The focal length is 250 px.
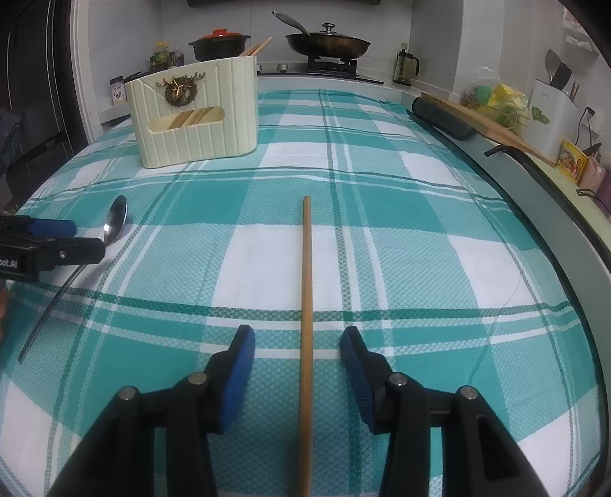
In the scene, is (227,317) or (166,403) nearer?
(166,403)

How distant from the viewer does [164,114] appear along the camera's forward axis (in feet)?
0.712

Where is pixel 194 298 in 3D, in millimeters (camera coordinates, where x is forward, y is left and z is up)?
(134, 66, -29)

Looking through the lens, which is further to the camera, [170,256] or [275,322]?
[170,256]

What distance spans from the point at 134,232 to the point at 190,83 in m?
0.167

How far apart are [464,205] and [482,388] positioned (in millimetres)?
201

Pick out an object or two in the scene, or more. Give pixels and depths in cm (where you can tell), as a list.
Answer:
- black pot [221,45]
- wooden chopstick [306,294]: 14.1 cm
- frying pan [327,43]
- wooden board [482,121]: 30.2 cm
- white knife block [554,113]
- checked cloth [382,250]: 17.1 cm

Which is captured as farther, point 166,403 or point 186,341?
point 186,341

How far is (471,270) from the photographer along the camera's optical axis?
0.160 metres

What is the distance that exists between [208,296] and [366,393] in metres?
0.103

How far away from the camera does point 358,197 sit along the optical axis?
220mm

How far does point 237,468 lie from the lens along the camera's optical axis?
71 millimetres

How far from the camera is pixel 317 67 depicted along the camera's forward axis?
0.734 m

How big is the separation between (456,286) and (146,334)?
0.662ft

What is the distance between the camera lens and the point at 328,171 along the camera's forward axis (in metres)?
0.252

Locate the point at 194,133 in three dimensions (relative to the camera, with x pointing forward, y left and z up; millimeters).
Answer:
(243, 126, 136)

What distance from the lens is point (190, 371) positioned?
0.102 m

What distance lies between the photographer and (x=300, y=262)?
159 millimetres
